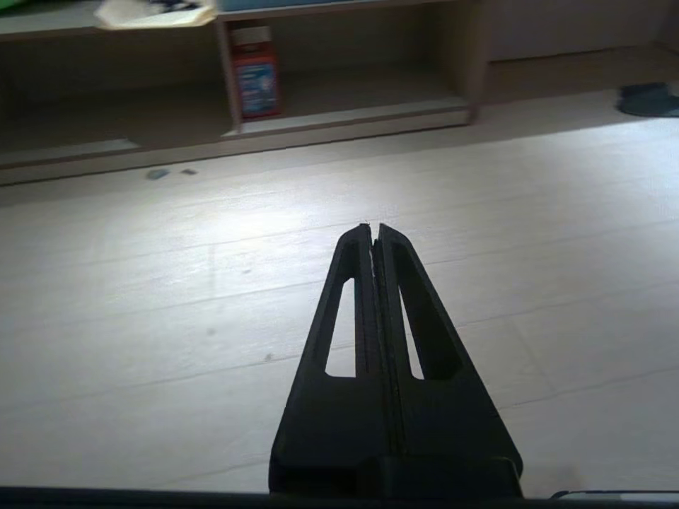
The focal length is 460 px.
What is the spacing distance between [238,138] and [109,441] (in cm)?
97.6

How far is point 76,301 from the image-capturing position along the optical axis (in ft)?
3.351

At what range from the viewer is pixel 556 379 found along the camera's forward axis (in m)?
0.856

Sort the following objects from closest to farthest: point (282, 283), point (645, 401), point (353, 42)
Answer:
point (645, 401)
point (282, 283)
point (353, 42)

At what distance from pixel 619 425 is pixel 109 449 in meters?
0.874

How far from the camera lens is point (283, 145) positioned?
59.85 inches

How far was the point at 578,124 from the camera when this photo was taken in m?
1.621

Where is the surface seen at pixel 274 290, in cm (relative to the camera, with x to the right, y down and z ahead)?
(-14.7, 8.2, 104.1)

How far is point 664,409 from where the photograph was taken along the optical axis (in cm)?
80.7

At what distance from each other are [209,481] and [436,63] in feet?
5.339

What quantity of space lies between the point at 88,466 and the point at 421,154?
3.969ft

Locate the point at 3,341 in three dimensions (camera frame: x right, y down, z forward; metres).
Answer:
(-0.699, 0.182, 0.938)

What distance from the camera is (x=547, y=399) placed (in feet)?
2.704

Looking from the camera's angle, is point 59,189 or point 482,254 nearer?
point 482,254

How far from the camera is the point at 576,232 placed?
3.858 feet

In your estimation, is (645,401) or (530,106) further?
(530,106)

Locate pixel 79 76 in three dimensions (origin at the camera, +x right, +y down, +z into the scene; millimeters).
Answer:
(-952, -653, 1667)

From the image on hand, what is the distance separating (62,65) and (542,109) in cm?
175.3

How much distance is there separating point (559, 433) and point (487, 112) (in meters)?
1.253

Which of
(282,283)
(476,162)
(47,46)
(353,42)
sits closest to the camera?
(282,283)

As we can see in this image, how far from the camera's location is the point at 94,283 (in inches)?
41.86

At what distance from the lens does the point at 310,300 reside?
1.017m

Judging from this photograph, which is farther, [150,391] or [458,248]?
[458,248]
